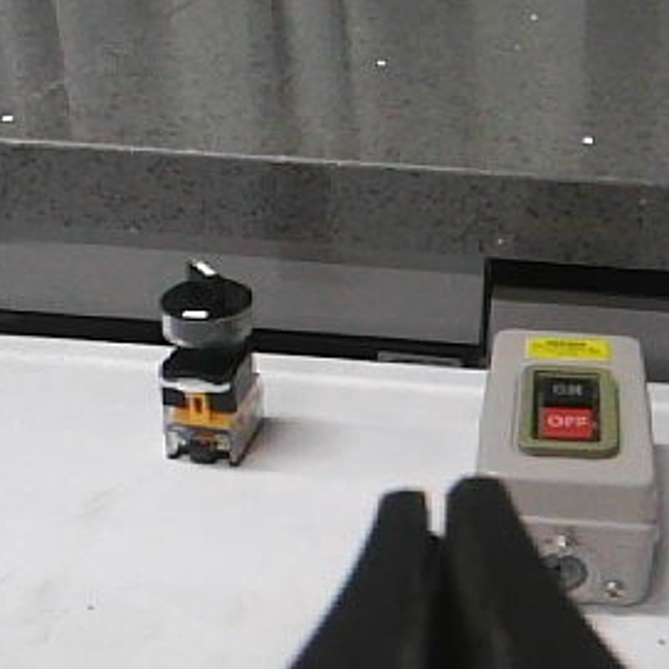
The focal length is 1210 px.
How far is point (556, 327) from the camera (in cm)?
53.2
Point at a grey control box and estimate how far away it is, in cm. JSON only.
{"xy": [564, 433], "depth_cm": 39.4}
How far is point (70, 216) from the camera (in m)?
0.526
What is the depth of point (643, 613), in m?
0.392
